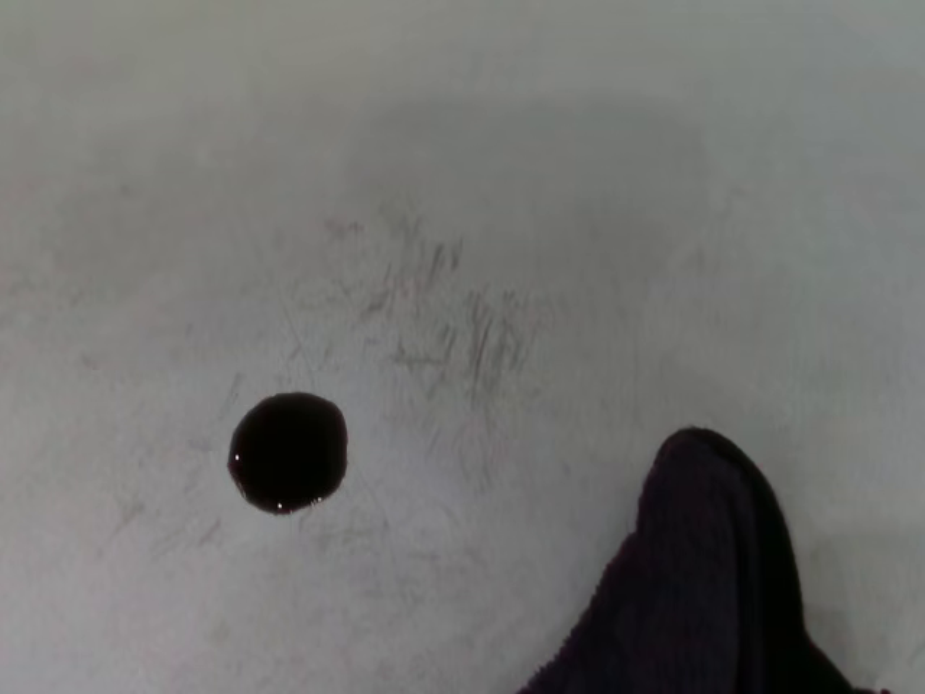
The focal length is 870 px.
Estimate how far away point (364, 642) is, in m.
0.21
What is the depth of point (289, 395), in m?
0.23
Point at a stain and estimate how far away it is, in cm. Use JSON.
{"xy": [291, 453], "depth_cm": 22.7}
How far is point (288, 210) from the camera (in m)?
0.26
